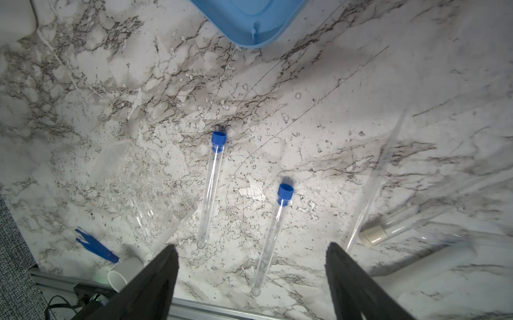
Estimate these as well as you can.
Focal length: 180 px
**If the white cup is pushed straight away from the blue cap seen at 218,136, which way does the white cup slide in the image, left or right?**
left

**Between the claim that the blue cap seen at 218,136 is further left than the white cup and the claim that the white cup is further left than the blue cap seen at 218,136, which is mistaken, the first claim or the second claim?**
the first claim

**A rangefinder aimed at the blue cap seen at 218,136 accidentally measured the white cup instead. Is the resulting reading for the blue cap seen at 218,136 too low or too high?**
too high

